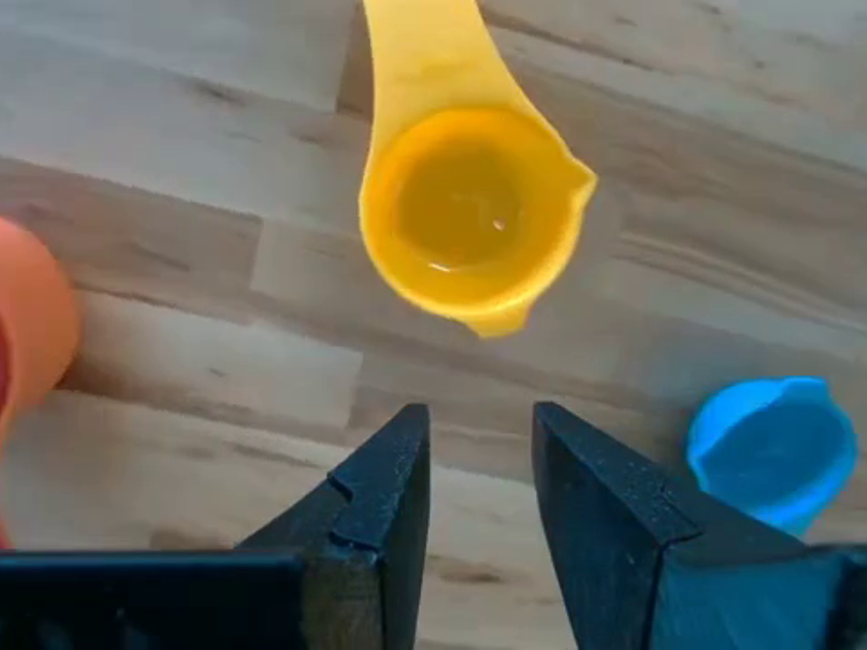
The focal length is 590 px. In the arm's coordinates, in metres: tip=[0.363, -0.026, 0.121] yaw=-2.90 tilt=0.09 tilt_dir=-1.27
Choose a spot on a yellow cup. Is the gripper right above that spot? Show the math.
Yellow cup: pixel (472, 213)
Spot straight below the gripper: (465, 309)
Error right in the picture ≈ 0.004 m
Error up in the picture ≈ 0.030 m
Picture right, in the arm's axes = (cos(yaw), sin(yaw)) = (cos(-2.90), sin(-2.90)) = (-0.971, -0.239)
Picture up, in the arm's axes = (-sin(yaw), cos(yaw)) = (0.239, -0.971)
Move = error right · picture right + error up · picture up = 0.004 · (-0.971, -0.239) + 0.030 · (0.239, -0.971) = (0.003, -0.030) m
New position = tip + move = (0.363, -0.026) + (0.003, -0.030) = (0.366, -0.056) m
Length of the move = √(0.003² + (-0.030)²) = 0.030 m
Lined up (within 0.02 m)? 0.030 ≥ 0.02, so no
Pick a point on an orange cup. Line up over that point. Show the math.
Orange cup: pixel (15, 316)
Spot straight below the gripper: (465, 309)
Error right in the picture ≈ -0.140 m
Error up in the picture ≈ 0.001 m
Picture right, in the arm's axes = (cos(yaw), sin(yaw)) = (cos(-2.90), sin(-2.90)) = (-0.971, -0.239)
Picture up, in the arm's axes = (-sin(yaw), cos(yaw)) = (0.239, -0.971)
Move = error right · picture right + error up · picture up = -0.140 · (-0.971, -0.239) + 0.001 · (0.239, -0.971) = (0.136, 0.032) m
New position = tip + move = (0.363, -0.026) + (0.136, 0.032) = (0.499, 0.006) m
Length of the move = √(0.136² + 0.032²) = 0.140 m
Lined up to begin with (within 0.02 m)? 0.140 ≥ 0.02, so no
